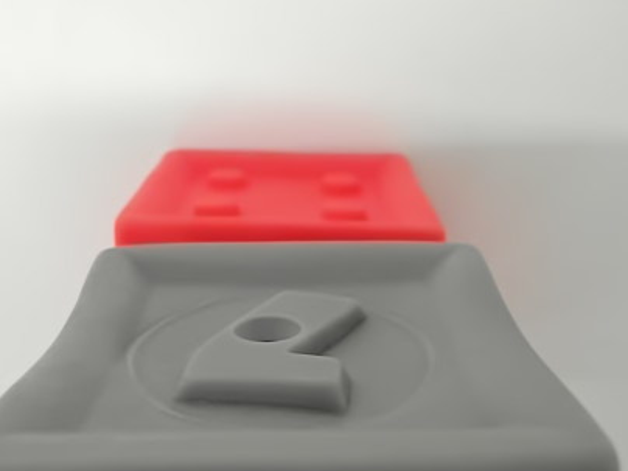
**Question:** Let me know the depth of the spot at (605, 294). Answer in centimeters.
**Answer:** 18.6 cm.

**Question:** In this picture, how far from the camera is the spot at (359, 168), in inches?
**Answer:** 6.5 in.

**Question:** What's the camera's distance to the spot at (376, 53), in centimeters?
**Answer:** 16.9 cm.

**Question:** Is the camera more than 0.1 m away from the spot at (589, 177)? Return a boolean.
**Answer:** True

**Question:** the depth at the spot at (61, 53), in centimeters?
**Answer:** 16.7 cm.

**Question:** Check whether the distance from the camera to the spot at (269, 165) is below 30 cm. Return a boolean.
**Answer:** True

